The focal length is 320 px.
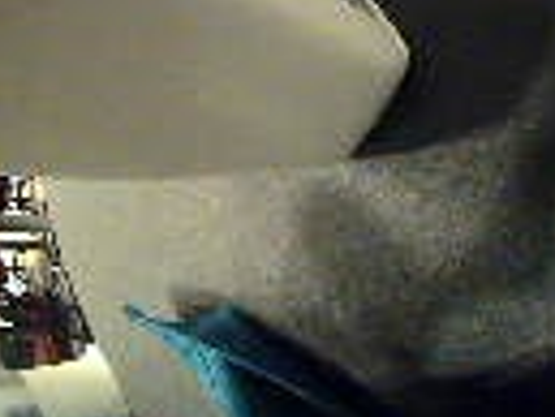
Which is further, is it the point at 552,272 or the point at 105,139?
the point at 552,272

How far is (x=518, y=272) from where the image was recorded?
3.18 inches

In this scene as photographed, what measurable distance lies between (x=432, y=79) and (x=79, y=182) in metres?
0.274

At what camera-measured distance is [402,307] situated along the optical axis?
104 millimetres

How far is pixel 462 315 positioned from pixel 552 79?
2.85 inches

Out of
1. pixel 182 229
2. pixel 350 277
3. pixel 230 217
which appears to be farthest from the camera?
pixel 182 229

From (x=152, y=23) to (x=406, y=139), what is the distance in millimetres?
83

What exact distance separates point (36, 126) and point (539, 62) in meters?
0.107

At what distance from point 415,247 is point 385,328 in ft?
0.100

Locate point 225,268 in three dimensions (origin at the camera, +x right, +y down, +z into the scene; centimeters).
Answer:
(-2.2, 2.7, 15.0)

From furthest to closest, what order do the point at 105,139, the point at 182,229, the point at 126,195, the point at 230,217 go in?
the point at 126,195 > the point at 182,229 > the point at 230,217 > the point at 105,139

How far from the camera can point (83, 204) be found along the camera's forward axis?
25.4cm

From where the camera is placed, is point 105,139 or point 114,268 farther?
point 114,268

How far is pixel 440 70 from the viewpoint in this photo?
0.082 meters

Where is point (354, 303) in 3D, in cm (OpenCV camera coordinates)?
(2.5, 3.3, 11.4)

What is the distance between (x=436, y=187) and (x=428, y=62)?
38 mm

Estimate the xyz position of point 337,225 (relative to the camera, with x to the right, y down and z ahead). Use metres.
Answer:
(0.020, 0.006, 0.113)

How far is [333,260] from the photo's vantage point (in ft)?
0.382

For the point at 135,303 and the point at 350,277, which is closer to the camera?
the point at 350,277

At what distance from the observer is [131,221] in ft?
0.659

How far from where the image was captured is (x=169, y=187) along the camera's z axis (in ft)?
0.560

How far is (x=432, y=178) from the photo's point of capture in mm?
91

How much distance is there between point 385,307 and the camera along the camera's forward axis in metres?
0.107
